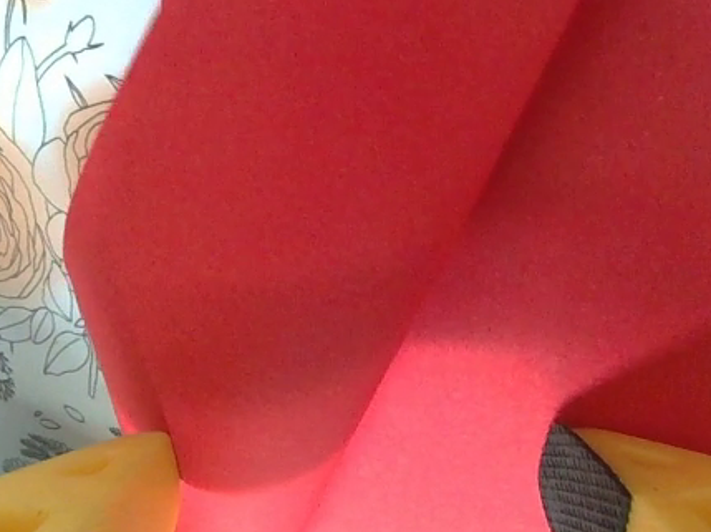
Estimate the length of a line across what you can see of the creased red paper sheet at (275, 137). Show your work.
Actual size ≈ 4.6 cm
Edges: (133, 65), (458, 231)
Apparent size = √((458 - 133)² + (231 - 65)²) = 365 px
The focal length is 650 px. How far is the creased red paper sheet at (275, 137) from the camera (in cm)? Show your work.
Depth = focal length · actual size / apparent size = 650 · 4.6 / 365 = 8.2 cm
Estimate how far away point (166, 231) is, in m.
0.084
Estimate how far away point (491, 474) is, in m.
0.097
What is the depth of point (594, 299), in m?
0.081
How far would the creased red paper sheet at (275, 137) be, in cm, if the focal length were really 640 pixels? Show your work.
Depth = focal length · actual size / apparent size = 640 · 4.6 / 365 = 8.1 cm
